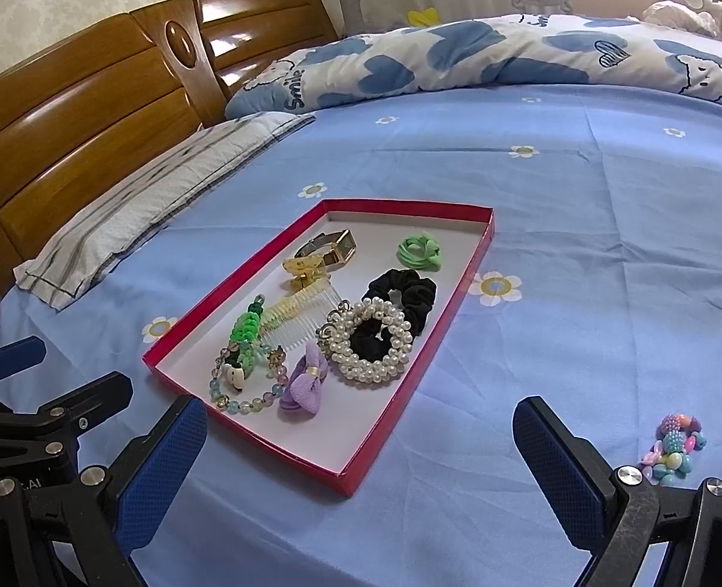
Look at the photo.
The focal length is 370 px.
Roughly how far is the red-rimmed box lid at (360,418) from point (476,237) in the actual scene? Tell me briefly.
I'd say 8.7 inches.
Do you have the pearl scrunchie in sight? (Y/N)
Y
Locate a purple bow and estimate the distance from the camera (inches).
(305,380), 9.0 inches
distance camera the black scrunchie
Tell me briefly.
Close to 10.9 inches.
depth check: point (380,113) vs point (612,235), which is farther
Tell me briefly.
Point (380,113), by depth.
